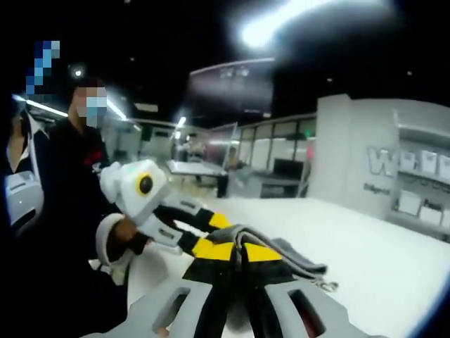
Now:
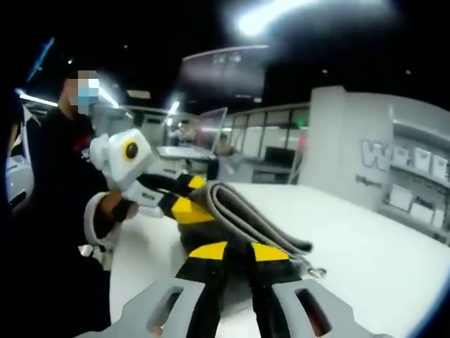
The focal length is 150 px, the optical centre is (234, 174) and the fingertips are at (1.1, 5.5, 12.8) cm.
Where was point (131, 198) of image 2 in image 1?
[147, 233]
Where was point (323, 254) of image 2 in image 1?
[334, 268]
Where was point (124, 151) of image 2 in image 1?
[138, 185]
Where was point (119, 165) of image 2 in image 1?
[133, 199]
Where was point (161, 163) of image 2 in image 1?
[177, 193]
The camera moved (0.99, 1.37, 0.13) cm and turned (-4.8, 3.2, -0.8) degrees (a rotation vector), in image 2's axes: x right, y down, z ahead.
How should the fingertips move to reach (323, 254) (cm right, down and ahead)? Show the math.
Match in image 1: (334, 268)
Lens distortion: too large to triangulate
Depth ≈ 26.4 cm
Right of the camera ≈ 20.5 cm
Down from the camera ≈ 18.3 cm
From the fingertips = (right, down, depth) - fingertips = (20.5, 18.3, 26.4) - (1.1, 5.5, 12.8) = (19.4, 12.8, 13.6) cm
Would closing now pinch that exact spot? no
